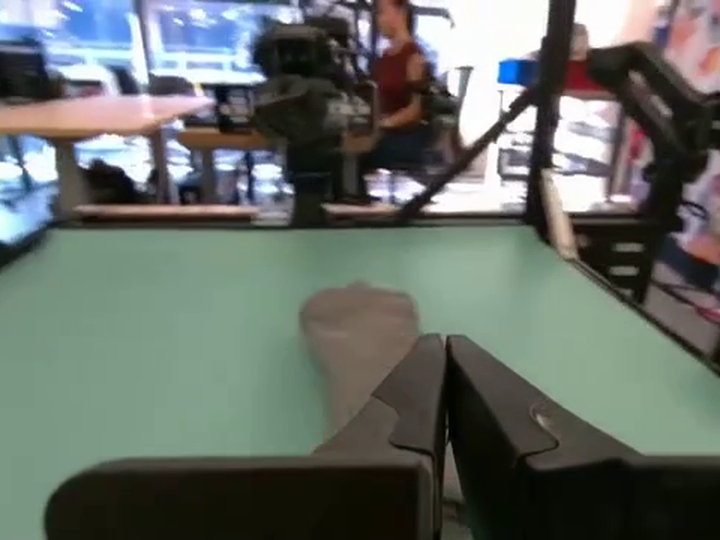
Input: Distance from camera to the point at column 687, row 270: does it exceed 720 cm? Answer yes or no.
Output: No.
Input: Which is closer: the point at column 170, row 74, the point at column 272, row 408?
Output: point at column 272, row 408
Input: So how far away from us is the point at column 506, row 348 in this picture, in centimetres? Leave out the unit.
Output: 45.5
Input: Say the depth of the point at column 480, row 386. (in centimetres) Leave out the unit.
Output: 7.8
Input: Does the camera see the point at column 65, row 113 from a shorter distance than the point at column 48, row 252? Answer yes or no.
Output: No.
